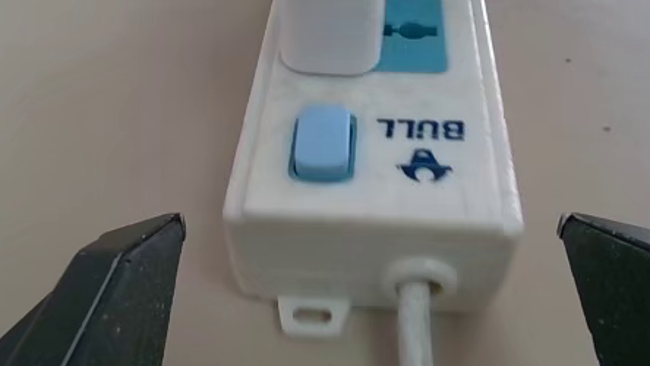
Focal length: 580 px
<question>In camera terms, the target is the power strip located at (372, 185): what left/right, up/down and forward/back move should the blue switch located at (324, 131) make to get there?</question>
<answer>Right: 0.9 cm, down: 1.1 cm and back: 0.5 cm</answer>
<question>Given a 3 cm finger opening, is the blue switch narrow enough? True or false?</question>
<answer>True</answer>
